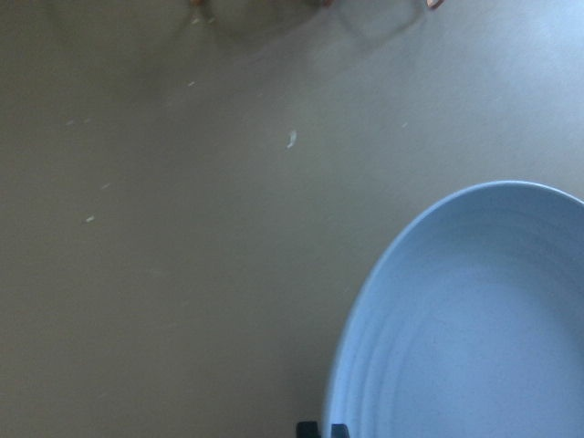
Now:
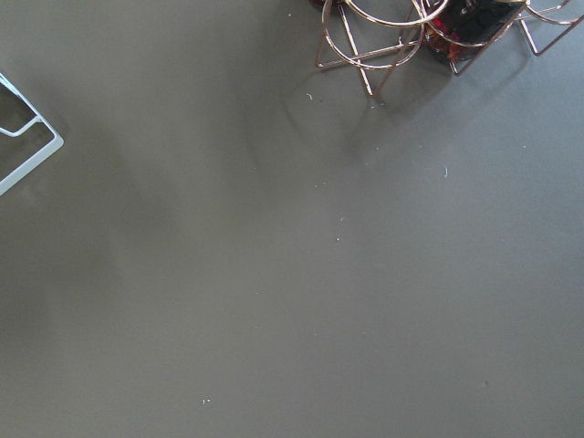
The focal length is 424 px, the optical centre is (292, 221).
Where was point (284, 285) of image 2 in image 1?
out of view
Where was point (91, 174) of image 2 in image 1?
out of view
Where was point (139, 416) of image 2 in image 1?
out of view
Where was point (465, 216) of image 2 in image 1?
[317, 204]
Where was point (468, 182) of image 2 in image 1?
[326, 155]
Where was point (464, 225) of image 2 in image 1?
[312, 218]
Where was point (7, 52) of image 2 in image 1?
out of view
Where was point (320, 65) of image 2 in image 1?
out of view
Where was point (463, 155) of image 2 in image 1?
[323, 117]
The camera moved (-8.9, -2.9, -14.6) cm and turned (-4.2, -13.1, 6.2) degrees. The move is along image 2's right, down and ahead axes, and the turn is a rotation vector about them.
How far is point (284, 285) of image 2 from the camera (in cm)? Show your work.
In image 1: out of view, so can't triangulate
Depth by eye: about 37.0 cm
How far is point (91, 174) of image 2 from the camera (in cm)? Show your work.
In image 1: out of view, so can't triangulate
Depth by eye: about 37.3 cm
